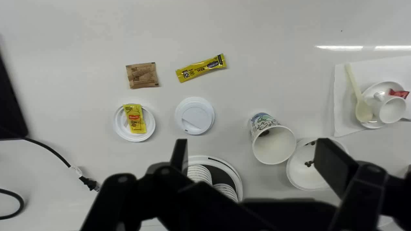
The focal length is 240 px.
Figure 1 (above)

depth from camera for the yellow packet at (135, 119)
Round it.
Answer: ~0.54 metres
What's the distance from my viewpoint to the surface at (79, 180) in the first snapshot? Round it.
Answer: ~0.61 metres
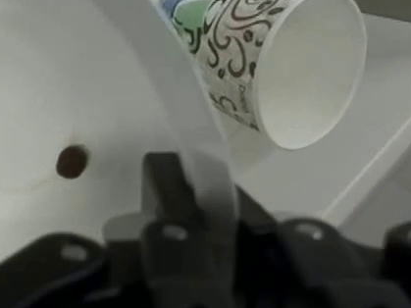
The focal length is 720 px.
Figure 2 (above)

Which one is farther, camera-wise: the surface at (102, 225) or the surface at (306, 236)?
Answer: the surface at (102, 225)
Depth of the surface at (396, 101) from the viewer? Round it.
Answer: ~0.56 metres
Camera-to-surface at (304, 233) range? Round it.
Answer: ~0.14 metres
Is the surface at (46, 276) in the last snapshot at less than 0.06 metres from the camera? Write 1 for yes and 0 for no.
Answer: 0
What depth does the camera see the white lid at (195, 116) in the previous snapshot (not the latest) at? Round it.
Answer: ~0.54 metres
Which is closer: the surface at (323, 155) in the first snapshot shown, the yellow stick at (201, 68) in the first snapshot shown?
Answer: the surface at (323, 155) in the first snapshot shown
